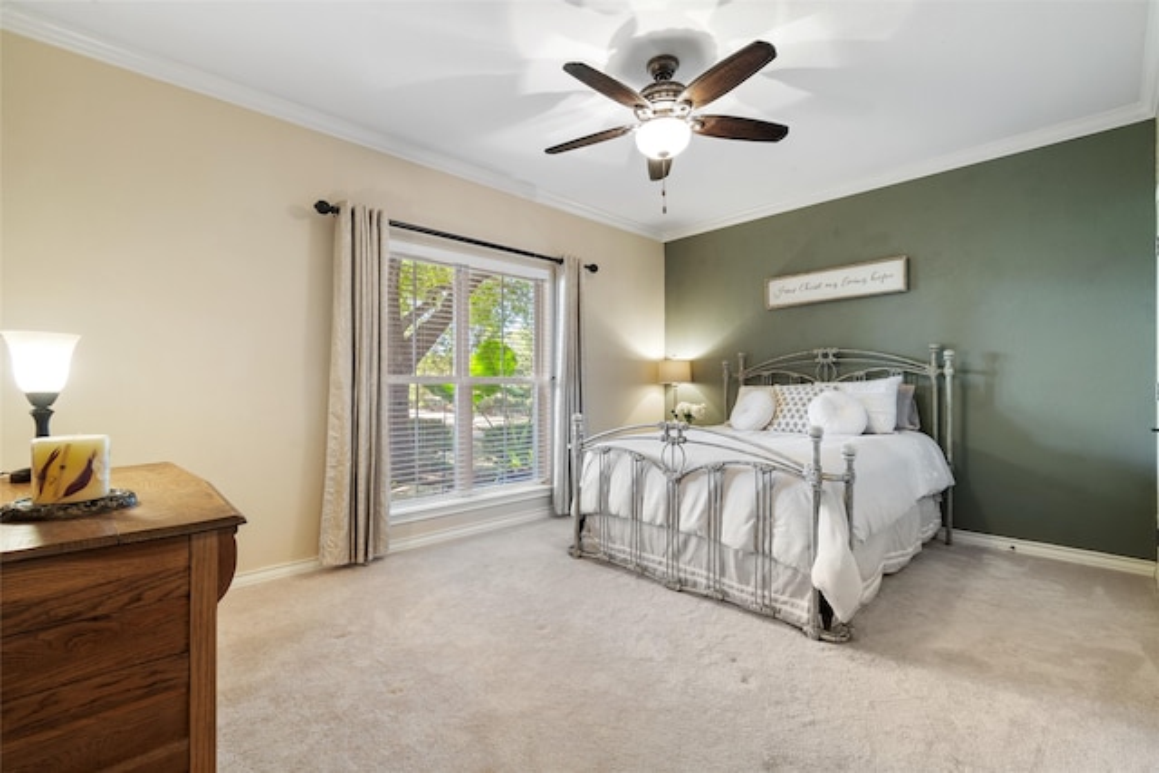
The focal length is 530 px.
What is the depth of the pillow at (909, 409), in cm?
370.1
